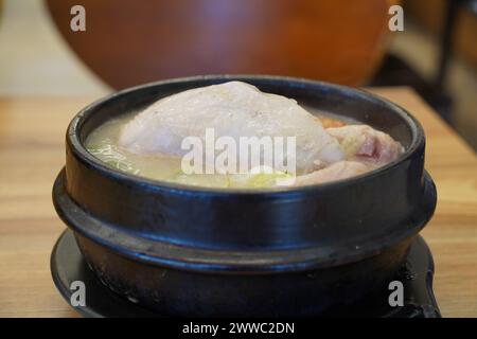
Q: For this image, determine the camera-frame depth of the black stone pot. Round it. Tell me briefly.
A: 17in, roughly.
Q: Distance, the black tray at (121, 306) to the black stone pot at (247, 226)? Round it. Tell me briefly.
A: Straight line: 3in.
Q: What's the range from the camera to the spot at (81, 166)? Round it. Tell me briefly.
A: 19in from the camera.
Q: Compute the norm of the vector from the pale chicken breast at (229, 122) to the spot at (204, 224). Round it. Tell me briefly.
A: Approximately 3in.
